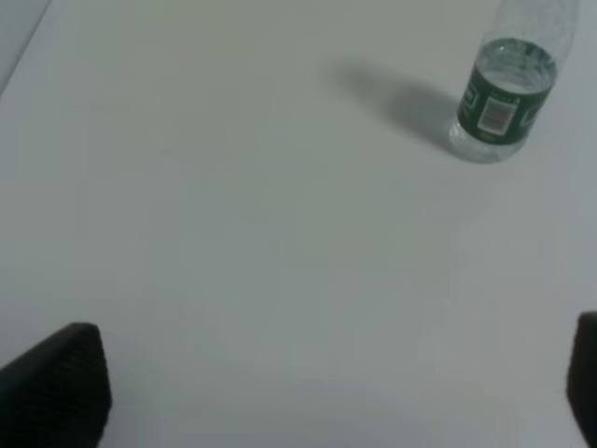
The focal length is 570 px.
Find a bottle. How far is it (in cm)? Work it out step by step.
Position in the image: (504, 93)
Edge pixels: (473, 61), (550, 90)
Size in pixels = sqrt((550 - 473)**2 + (90 - 61)**2) = 82 px
Actual size ~ 5.6 cm
Distance = focal length * actual size / size in pixels = 570 * 5.6 / 82 = 38.9 cm
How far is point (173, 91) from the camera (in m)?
0.507
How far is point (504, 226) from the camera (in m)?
0.419
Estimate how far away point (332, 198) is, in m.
0.433
